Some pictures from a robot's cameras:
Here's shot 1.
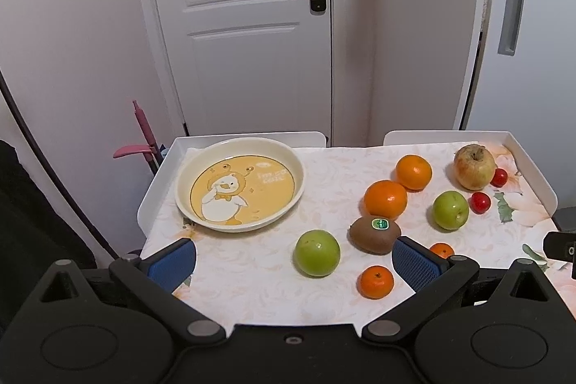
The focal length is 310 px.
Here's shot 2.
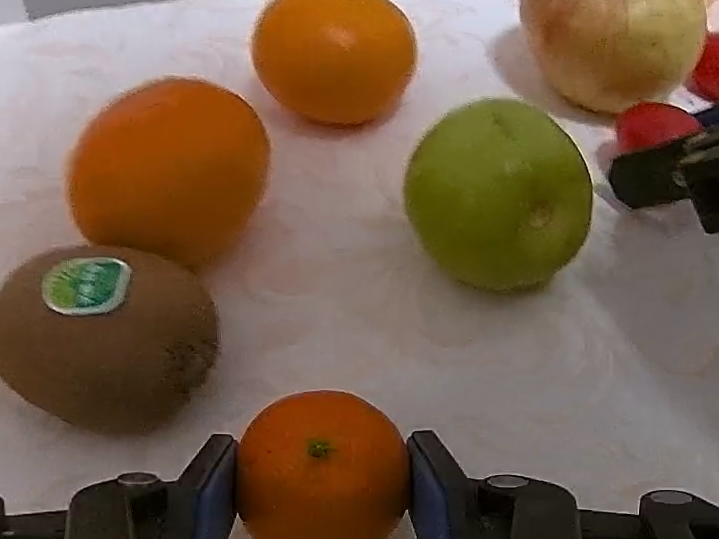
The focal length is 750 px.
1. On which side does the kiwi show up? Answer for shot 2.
left
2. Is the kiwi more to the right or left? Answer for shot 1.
right
